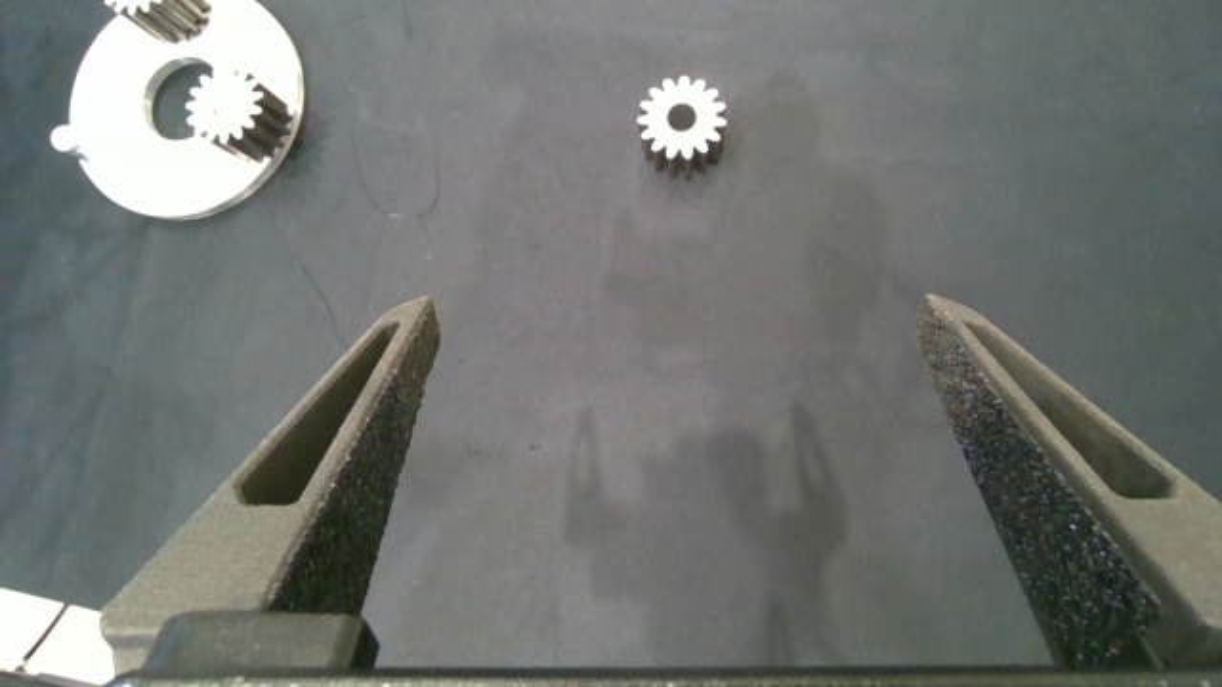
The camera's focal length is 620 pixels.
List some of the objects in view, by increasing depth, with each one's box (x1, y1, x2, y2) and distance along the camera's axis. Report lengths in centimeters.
small metal gear: [638, 76, 727, 179]; 30.5 cm
small metal gear: [187, 71, 292, 162]; 31.3 cm

